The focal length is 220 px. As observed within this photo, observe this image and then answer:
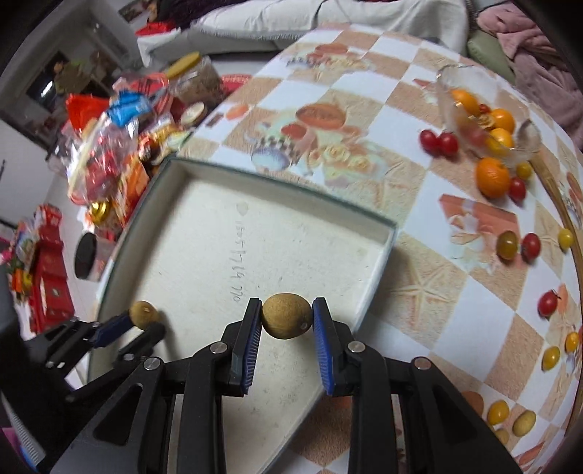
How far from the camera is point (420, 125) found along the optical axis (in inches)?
6.58

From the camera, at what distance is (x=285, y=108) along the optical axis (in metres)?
0.21

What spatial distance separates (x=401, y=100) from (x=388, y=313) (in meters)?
0.22

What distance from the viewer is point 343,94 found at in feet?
0.65

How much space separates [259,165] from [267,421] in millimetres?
219

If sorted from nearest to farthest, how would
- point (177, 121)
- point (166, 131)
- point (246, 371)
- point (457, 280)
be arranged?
1. point (246, 371)
2. point (457, 280)
3. point (166, 131)
4. point (177, 121)

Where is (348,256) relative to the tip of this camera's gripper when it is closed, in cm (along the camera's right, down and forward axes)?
(4.3, -3.1, 2.4)

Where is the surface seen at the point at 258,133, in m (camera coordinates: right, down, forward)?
(-0.029, -0.119, 0.209)

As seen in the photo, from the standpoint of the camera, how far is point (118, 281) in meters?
0.17

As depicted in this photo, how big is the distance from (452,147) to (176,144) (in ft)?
1.57

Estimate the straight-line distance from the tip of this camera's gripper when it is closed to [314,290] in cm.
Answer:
3.1

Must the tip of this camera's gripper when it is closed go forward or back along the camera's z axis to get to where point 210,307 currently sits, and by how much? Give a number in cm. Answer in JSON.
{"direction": "forward", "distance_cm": 3.9}

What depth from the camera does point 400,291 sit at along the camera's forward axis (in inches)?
5.51

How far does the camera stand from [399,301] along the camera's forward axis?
0.14 m

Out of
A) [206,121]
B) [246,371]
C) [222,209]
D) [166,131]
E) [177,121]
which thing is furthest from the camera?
[177,121]

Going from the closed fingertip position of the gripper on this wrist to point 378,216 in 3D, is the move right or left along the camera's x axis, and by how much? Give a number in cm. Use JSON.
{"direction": "right", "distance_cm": 5.4}

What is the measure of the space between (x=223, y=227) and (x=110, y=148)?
0.51 meters

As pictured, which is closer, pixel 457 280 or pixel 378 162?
pixel 457 280

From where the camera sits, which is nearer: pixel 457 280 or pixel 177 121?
pixel 457 280

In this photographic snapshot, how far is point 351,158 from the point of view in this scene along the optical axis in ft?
0.57

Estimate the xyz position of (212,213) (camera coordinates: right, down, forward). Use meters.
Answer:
(-0.066, -0.032, 0.192)

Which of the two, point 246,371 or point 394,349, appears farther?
point 394,349

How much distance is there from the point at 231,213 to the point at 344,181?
0.10 m

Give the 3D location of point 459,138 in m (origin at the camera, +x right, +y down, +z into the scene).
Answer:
(0.161, -0.103, 0.142)

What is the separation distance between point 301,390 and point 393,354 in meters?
0.07

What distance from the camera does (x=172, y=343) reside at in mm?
169

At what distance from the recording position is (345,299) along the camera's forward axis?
14.6 centimetres
